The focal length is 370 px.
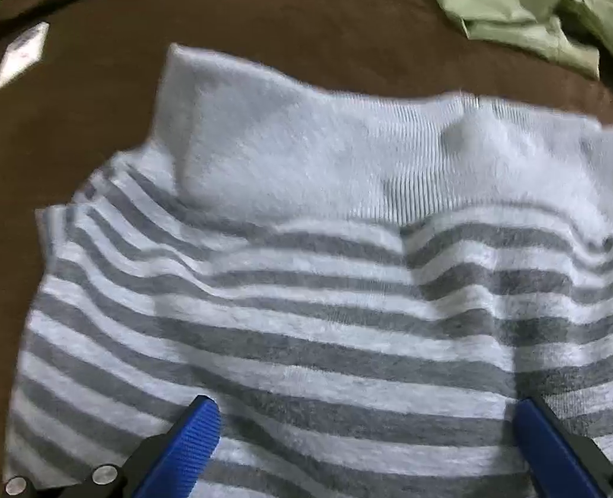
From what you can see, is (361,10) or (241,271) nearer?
(241,271)

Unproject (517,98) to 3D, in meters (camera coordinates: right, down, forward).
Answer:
(0.171, -0.135, 0.253)

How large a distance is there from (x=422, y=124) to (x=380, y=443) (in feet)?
0.511

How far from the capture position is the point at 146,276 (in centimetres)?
14.9

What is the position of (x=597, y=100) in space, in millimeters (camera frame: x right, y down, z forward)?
(290, -172, 266)

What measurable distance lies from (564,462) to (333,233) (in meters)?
0.121

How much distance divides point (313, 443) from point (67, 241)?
145mm

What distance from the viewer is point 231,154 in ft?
0.553

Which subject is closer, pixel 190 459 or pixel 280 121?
pixel 190 459

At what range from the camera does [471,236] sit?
13.4 centimetres

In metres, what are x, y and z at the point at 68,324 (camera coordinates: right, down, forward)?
(-0.102, 0.027, 0.127)

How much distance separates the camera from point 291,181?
166 mm

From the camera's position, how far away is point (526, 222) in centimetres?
13.3

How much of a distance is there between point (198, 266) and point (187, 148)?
0.060 m

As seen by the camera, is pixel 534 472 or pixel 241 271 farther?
pixel 241 271

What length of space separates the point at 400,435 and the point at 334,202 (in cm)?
10.2

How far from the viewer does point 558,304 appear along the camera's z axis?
114 mm

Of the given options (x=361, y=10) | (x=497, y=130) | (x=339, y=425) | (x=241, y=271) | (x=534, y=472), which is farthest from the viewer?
(x=361, y=10)

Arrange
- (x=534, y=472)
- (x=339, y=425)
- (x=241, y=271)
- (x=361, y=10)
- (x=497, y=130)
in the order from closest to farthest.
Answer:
(x=534, y=472)
(x=339, y=425)
(x=241, y=271)
(x=497, y=130)
(x=361, y=10)

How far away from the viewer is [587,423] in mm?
89

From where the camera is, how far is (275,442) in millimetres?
112

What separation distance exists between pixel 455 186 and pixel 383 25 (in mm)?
240

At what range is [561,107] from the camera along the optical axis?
25.4 centimetres
